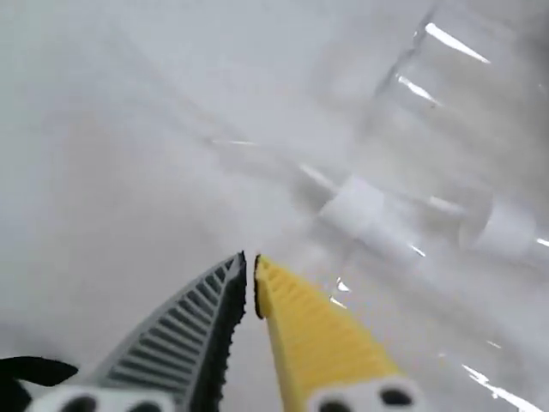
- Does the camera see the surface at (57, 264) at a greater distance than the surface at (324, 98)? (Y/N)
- Y
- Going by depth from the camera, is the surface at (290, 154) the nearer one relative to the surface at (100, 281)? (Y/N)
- Y
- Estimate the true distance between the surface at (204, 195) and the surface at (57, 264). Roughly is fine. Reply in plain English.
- Roughly 10 centimeters.
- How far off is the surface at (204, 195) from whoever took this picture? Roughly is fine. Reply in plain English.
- Approximately 19 centimeters.
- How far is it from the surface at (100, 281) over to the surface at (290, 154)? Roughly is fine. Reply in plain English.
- 13 centimeters or so.
